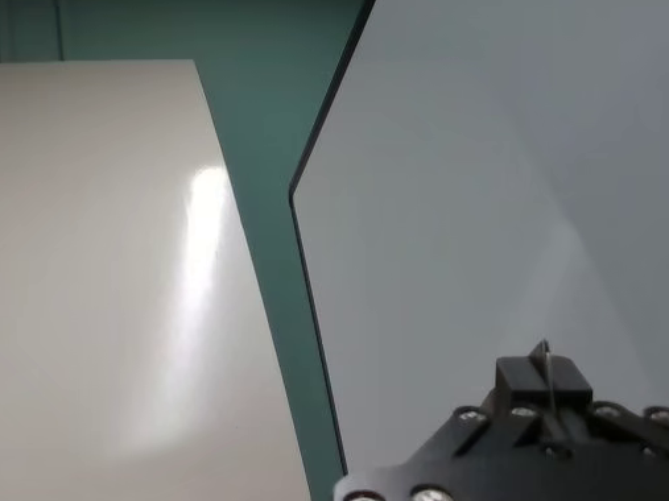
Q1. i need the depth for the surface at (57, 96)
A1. Estimated at 158.4 cm.

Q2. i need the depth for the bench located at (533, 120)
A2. Estimated at 45.3 cm.

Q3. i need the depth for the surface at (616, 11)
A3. Estimated at 37.9 cm.

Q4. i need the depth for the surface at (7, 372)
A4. Estimated at 122.2 cm.

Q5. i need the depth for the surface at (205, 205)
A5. Estimated at 152.0 cm.

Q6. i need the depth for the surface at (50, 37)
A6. Estimated at 179.0 cm.

